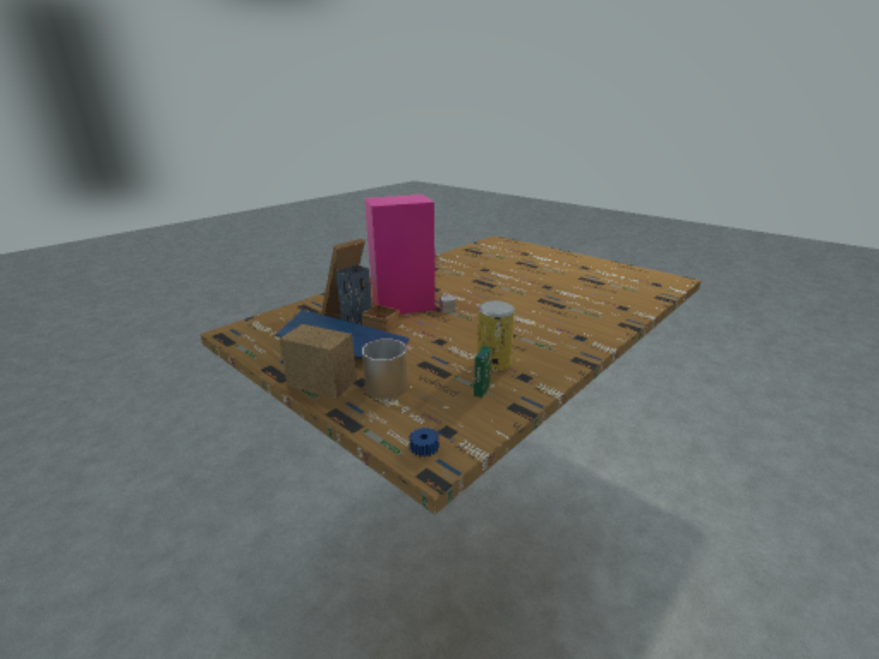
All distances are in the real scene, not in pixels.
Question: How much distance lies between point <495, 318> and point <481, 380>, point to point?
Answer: 11.5 cm

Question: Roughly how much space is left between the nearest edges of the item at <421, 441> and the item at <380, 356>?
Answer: 11.8 cm

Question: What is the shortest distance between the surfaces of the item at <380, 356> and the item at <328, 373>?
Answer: 2.4 cm

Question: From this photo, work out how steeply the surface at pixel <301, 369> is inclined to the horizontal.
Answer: 90 deg

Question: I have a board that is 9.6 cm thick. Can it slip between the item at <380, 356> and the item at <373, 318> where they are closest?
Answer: yes

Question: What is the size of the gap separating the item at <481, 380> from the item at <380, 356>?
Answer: 11.9 cm

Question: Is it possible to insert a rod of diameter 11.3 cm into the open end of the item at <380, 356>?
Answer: no

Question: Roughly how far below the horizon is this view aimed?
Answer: 26 deg

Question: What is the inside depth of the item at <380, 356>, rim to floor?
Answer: 6.9 cm

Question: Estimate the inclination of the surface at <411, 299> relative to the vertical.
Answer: 0 deg

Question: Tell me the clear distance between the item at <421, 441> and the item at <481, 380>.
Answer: 13.4 cm

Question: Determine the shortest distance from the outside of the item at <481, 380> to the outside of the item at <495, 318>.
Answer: 3.9 cm

